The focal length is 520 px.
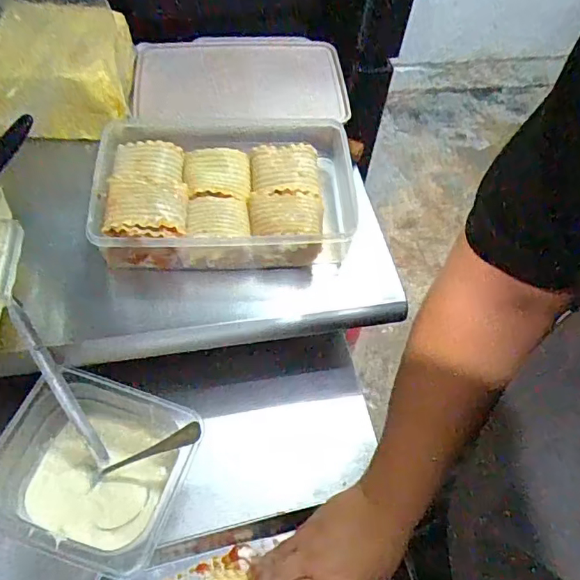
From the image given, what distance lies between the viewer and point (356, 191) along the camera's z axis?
0.64 meters

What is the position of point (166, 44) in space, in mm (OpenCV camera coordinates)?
(-175, -346, 754)

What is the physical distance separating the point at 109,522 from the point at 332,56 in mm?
664

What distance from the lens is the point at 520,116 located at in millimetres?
2024

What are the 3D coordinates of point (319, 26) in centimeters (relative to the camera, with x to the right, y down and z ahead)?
(4.6, -41.0, 83.6)

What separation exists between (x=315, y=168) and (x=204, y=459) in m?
0.37

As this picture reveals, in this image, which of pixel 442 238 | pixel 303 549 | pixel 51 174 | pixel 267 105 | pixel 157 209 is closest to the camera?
pixel 303 549

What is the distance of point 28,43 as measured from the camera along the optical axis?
0.62 m

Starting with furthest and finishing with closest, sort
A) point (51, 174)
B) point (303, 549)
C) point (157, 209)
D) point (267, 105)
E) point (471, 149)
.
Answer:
point (471, 149) > point (267, 105) > point (51, 174) > point (157, 209) > point (303, 549)

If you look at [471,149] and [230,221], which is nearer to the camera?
[230,221]

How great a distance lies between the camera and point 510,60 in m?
2.21

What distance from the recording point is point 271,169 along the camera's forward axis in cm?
61.9

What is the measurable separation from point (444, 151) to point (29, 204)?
1.69 m

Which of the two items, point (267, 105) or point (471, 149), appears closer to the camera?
point (267, 105)

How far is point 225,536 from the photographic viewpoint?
20.70 inches

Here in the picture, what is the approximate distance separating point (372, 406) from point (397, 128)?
1.17 metres

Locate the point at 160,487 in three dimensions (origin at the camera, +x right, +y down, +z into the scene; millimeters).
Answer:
(-131, 201, 511)

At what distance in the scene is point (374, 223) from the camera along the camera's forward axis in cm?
63.3

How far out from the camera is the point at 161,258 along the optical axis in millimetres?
560

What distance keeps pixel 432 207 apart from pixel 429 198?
4.6cm

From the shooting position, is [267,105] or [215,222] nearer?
[215,222]

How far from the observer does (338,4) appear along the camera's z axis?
78.9cm

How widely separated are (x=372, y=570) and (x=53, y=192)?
529mm
